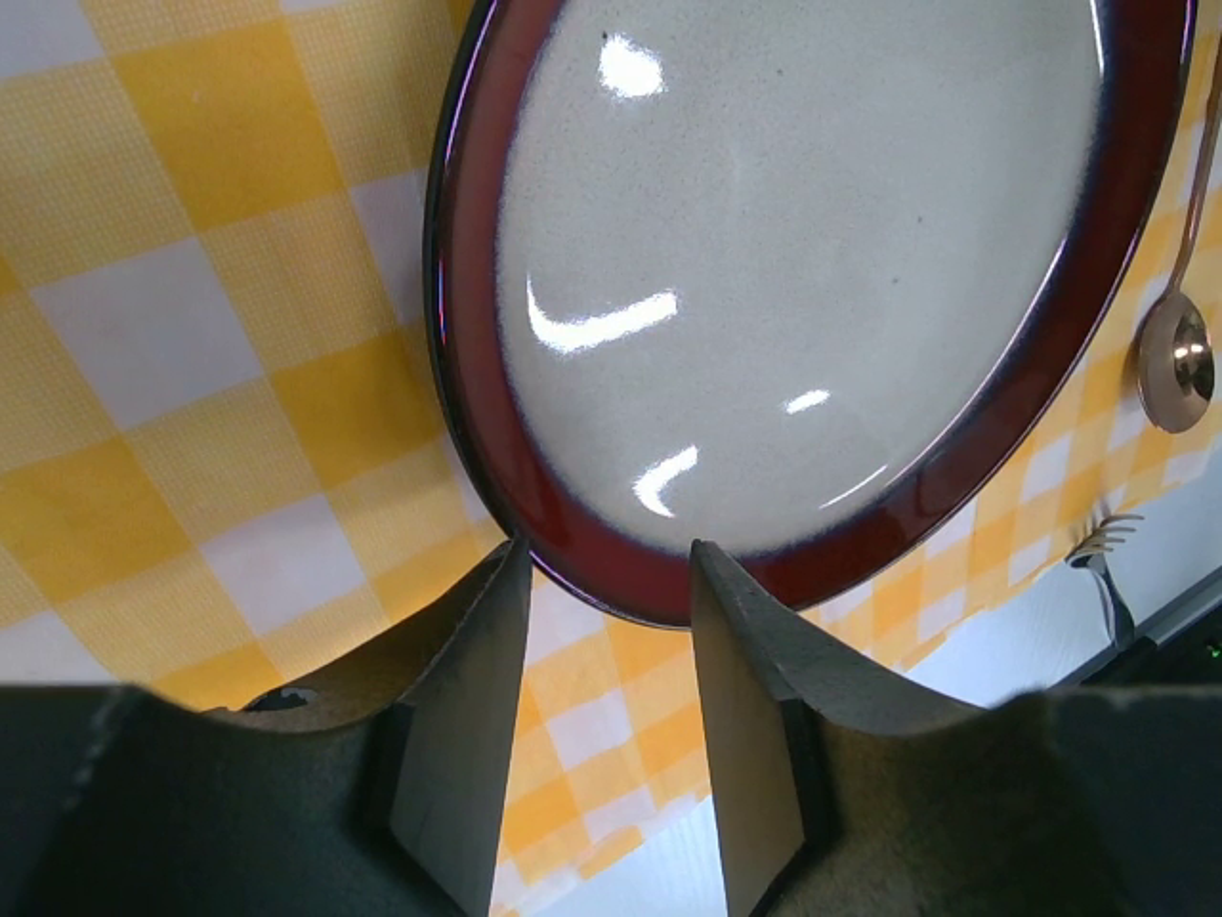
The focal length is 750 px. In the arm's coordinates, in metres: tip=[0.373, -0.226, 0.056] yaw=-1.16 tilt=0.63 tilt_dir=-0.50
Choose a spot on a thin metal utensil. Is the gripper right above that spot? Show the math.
Thin metal utensil: at (1093, 553)
Where the gripper would land: (558, 503)
Error right in the picture ~ 0.270 m
Error up in the picture ~ -0.116 m
Picture right, in the arm's axes = (cos(yaw), sin(yaw)) = (cos(-1.16), sin(-1.16)) = (0.399, -0.917)
Picture up, in the arm's axes = (-sin(yaw), cos(yaw)) = (0.917, 0.399)
Move = error right * picture right + error up * picture up = 0.270 * (0.399, -0.917) + (-0.116) * (0.917, 0.399) = (0.001, -0.294) m
Target = tip + move = (0.373, -0.226) + (0.001, -0.294) = (0.374, -0.520) m
Length of the move = sqrt(0.001**2 + (-0.294)**2) = 0.294 m
Lined up (within 0.02 m)? 0.294 >= 0.02, so no
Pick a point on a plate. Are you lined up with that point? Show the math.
Plate: at (770, 266)
Where the gripper would land: (558, 503)
Error right in the picture ~ 0.057 m
Error up in the picture ~ 0.045 m
Picture right, in the arm's axes = (cos(yaw), sin(yaw)) = (cos(-1.16), sin(-1.16)) = (0.399, -0.917)
Picture up, in the arm's axes = (-sin(yaw), cos(yaw)) = (0.917, 0.399)
Move = error right * picture right + error up * picture up = 0.057 * (0.399, -0.917) + 0.045 * (0.917, 0.399) = (0.064, -0.034) m
Target = tip + move = (0.373, -0.226) + (0.064, -0.034) = (0.437, -0.260) m
Length of the move = sqrt(0.064**2 + (-0.034)**2) = 0.072 m
Lined up (within 0.02 m)? 0.072 >= 0.02, so no
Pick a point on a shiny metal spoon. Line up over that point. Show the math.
Shiny metal spoon: at (1173, 342)
Where the gripper would land: (558, 503)
Error right in the picture ~ 0.251 m
Error up in the picture ~ -0.008 m, ignoring height (the point only appears above the landing spot because of the viewpoint)
Picture right, in the arm's axes = (cos(yaw), sin(yaw)) = (cos(-1.16), sin(-1.16)) = (0.399, -0.917)
Picture up, in the arm's axes = (-sin(yaw), cos(yaw)) = (0.917, 0.399)
Move = error right * picture right + error up * picture up = 0.251 * (0.399, -0.917) + (-0.008) * (0.917, 0.399) = (0.093, -0.233) m
Target = tip + move = (0.373, -0.226) + (0.093, -0.233) = (0.466, -0.459) m
Length of the move = sqrt(0.093**2 + (-0.233)**2) = 0.251 m
Lined up before moving (within 0.02 m)? 0.251 >= 0.02, so no
